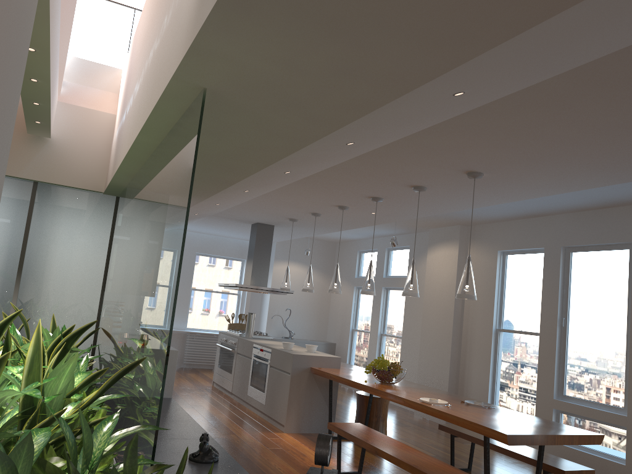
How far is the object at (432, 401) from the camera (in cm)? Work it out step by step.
Endpoints: (419, 398), (448, 403)
Actual span ≈ 23.8 cm
Apparent span = √((448 − 419)² + (403 − 398)²) = 29 px
Focal length ≈ 550 px
Distance from the camera = focal length × actual span ÷ apparent span = 550 × 23.8 ÷ 29 = 451.4 cm
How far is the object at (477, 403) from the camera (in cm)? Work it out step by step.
Endpoints: (464, 401), (494, 407)
Actual span ≈ 25.3 cm
Apparent span = √((494 − 464)² + (407 − 401)²) = 31 px
Distance from the camera = focal length × actual span ÷ apparent span = 550 × 25.3 ÷ 31 = 448.9 cm
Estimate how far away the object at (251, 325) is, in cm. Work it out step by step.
Endpoints: (252, 312), (249, 338)
Actual span ≈ 36.7 cm
Apparent span = √((252 − 249)² + (338 − 312)²) = 26 px
Distance from the camera = focal length × actual span ÷ apparent span = 550 × 36.7 ÷ 26 = 776.3 cm
